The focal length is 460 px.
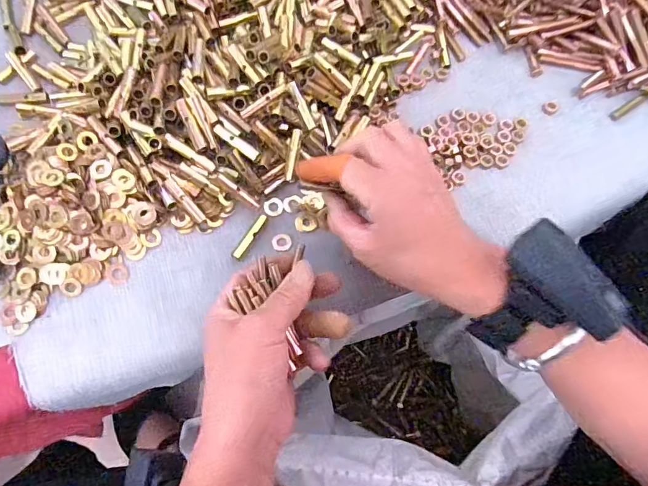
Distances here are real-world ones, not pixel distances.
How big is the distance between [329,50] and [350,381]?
411 mm

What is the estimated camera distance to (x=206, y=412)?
26.9cm

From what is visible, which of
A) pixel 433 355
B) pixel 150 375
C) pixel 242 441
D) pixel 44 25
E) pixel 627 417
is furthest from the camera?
pixel 433 355

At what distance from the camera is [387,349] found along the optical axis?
0.624 meters

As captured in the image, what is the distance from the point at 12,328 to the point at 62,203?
0.334 feet

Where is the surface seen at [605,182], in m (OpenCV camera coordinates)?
(0.245, -0.053, 0.425)

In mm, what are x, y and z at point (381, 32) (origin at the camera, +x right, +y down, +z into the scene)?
(51, -188, 414)

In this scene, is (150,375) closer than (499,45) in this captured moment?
Yes

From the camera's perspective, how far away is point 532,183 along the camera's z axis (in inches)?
16.24

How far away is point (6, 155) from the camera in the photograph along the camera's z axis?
0.356 m

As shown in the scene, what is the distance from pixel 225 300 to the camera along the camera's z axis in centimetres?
30.8

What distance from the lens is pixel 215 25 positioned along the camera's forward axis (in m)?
0.411

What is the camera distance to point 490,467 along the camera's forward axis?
1.191 ft

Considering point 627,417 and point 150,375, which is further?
point 150,375

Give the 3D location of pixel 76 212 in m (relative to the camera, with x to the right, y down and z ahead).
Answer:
(-0.192, -0.024, 0.336)

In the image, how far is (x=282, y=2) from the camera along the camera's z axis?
1.423ft

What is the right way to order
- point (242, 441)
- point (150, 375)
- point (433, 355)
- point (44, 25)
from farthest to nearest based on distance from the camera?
point (433, 355)
point (44, 25)
point (150, 375)
point (242, 441)

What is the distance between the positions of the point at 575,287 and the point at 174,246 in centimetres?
27.7

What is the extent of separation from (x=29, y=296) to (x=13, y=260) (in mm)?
33

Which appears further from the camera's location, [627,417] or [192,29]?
[192,29]

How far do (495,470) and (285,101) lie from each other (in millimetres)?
336

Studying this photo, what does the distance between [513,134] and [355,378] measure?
0.360 m

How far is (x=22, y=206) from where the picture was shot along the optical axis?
1.097 ft
